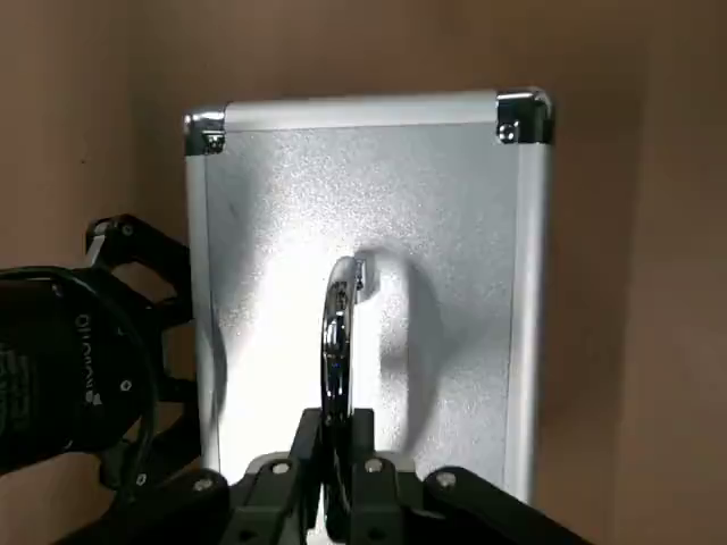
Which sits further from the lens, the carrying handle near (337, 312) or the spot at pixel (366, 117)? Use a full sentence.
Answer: Of the spot at pixel (366, 117) and the carrying handle near (337, 312), the one with the larger depth is the spot at pixel (366, 117).
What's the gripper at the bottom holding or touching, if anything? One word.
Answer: Handle
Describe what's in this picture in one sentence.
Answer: A black gripper is at the chrome handle of a silver metal panel or case with shiny corner caps, with another black gripper at the left edge and a plain brown background.
